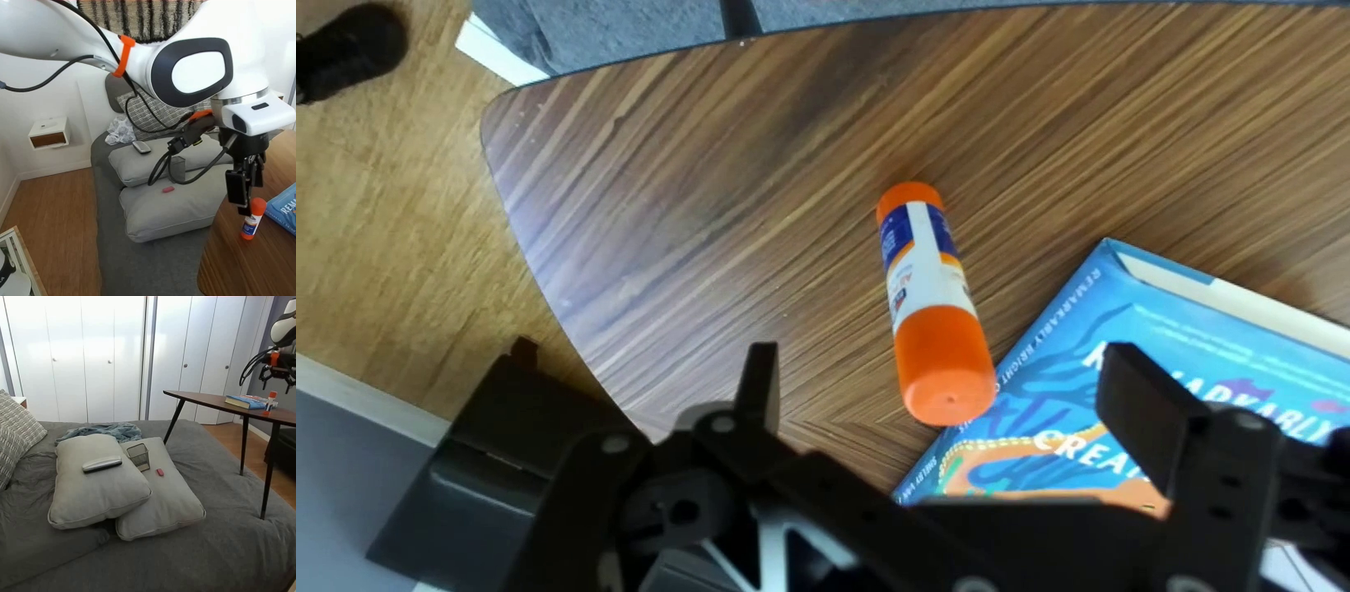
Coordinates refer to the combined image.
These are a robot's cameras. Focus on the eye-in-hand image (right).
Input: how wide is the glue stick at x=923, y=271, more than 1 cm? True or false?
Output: true
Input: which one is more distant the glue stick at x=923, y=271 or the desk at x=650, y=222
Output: the desk
